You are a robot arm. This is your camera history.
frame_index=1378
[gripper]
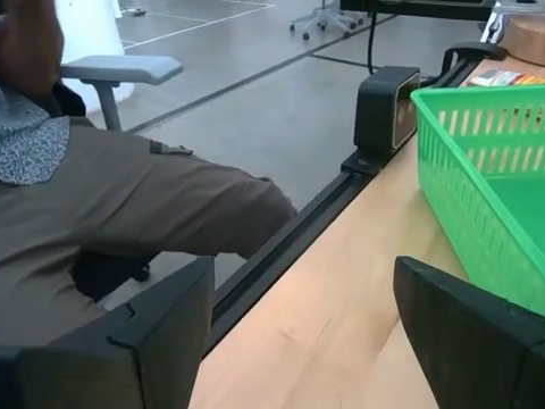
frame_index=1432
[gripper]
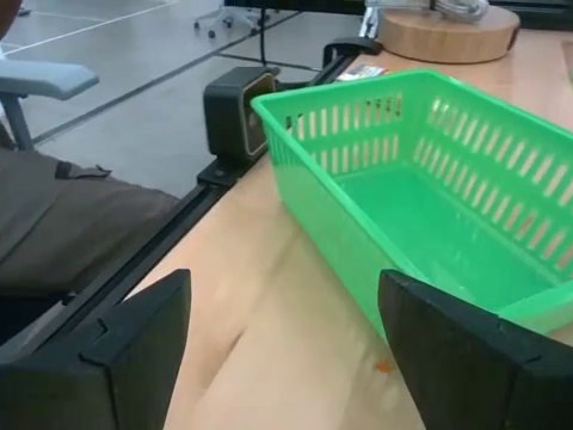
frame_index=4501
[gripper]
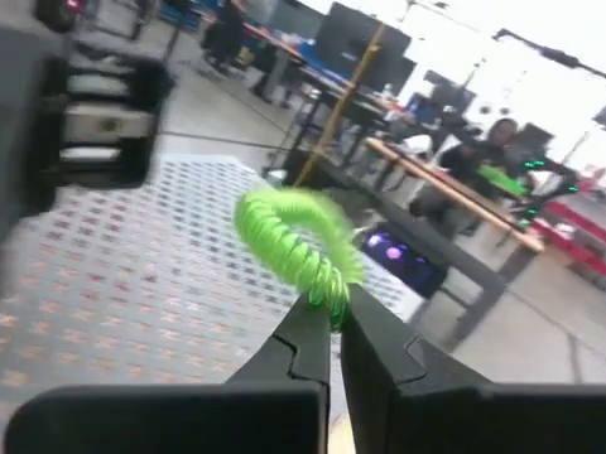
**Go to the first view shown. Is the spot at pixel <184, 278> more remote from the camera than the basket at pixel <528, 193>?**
Nope.

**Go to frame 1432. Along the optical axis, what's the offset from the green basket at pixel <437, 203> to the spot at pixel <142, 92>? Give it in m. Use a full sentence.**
The additional distance from the camera to the spot at pixel <142, 92>, beyond the green basket at pixel <437, 203>, is 2.029m.

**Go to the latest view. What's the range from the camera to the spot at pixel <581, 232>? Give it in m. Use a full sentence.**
From the lens, the spot at pixel <581, 232> is about 4.517m away.

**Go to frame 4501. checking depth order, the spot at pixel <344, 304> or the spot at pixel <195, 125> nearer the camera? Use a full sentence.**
Between the spot at pixel <344, 304> and the spot at pixel <195, 125>, the lens is nearest to the spot at pixel <344, 304>.

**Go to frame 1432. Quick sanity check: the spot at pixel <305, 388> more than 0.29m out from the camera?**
Nope.

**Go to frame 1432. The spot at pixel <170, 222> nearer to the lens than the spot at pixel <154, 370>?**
Nope.

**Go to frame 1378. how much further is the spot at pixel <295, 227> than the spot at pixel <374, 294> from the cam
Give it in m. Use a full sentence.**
Along the optical axis, the spot at pixel <295, 227> is offset behind the spot at pixel <374, 294> by 0.041m.

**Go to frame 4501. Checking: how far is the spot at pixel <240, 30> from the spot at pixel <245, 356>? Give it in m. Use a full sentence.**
The spot at pixel <240, 30> and the spot at pixel <245, 356> sit about 5.512m from each other.

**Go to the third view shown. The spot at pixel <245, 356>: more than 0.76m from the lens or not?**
Nope.

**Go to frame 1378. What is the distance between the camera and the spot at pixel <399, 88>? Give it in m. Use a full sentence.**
From where the picture was taken, the spot at pixel <399, 88> is about 0.225m away.

